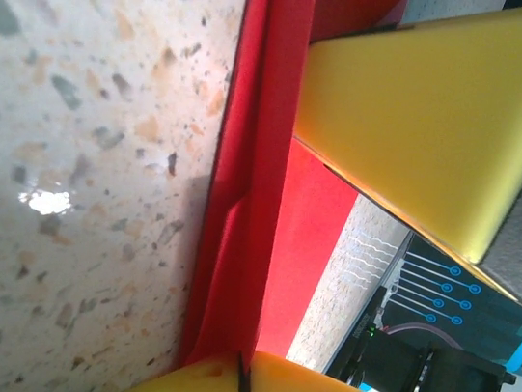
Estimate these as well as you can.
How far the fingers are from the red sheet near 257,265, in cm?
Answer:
I'd put it at 3.1 cm.
